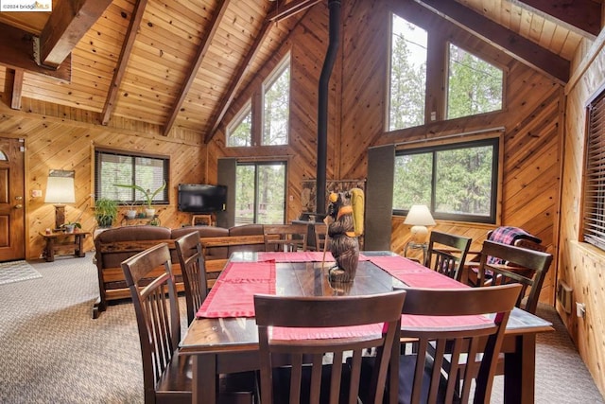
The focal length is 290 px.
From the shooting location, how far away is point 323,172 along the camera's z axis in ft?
17.7

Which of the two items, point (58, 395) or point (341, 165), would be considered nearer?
point (58, 395)

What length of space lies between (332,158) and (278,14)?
113 inches

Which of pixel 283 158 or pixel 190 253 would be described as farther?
pixel 283 158

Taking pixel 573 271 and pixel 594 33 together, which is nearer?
pixel 594 33

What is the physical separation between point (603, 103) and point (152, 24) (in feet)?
19.9

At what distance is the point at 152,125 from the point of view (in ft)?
22.5

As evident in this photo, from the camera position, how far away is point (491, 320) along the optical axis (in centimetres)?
120

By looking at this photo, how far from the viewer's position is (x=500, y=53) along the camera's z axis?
13.1 ft

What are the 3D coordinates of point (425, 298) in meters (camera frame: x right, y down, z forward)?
(0.37, 0.29, 0.88)

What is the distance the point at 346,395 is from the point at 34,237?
21.0ft

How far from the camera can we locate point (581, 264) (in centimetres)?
254

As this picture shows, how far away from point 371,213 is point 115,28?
5378mm

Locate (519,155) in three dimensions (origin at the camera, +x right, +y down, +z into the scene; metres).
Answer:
(2.86, -0.61, 3.89)

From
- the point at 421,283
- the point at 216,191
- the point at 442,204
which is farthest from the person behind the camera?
the point at 216,191

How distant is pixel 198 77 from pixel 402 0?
4.21 meters

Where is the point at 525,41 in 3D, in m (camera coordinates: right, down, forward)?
(2.63, -1.90, 3.49)

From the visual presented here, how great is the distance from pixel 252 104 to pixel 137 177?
3157mm

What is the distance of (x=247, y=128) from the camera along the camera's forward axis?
24.2ft

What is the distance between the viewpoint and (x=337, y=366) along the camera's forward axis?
88cm

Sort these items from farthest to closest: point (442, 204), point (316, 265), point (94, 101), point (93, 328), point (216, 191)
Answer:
point (216, 191) → point (94, 101) → point (442, 204) → point (93, 328) → point (316, 265)

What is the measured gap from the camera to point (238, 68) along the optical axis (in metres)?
6.54

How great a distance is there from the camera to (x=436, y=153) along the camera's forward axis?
190 inches
